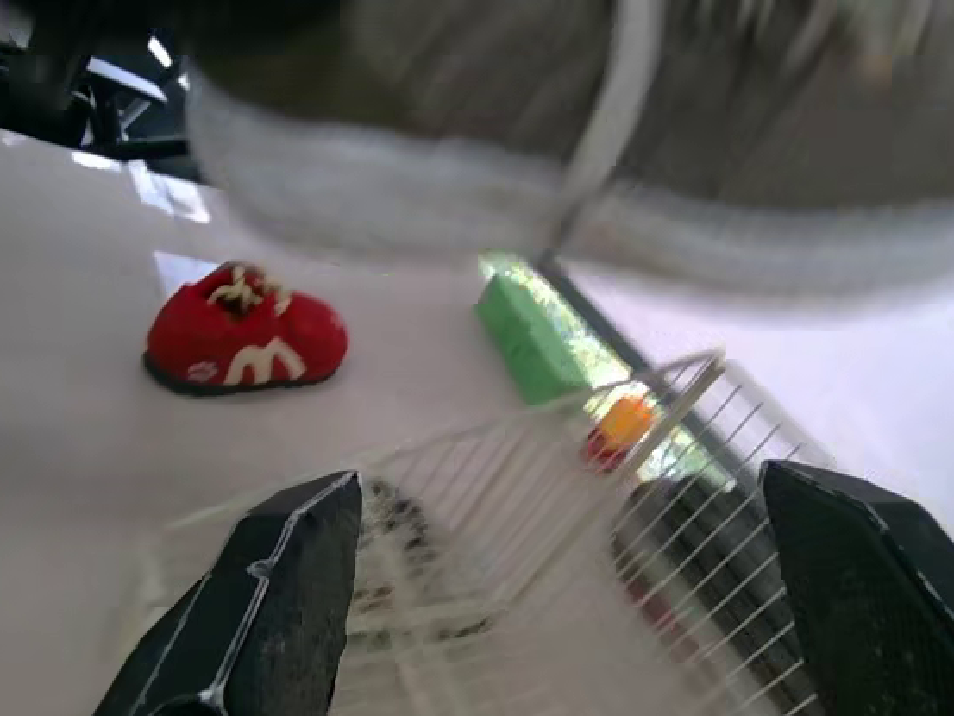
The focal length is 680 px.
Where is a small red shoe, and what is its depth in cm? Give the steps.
Location: (235, 332)
Edges: (150, 328), (344, 328)
Size in pixels = 344 - 150 = 194 px
Physical size: about 12.6 cm
Distance from the camera = focal length * physical size / size in pixels = 680 * 12.6 / 194 = 44.2 cm
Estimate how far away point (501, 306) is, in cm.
69.2
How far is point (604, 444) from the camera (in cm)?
54.6
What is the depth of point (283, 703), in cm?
7.1
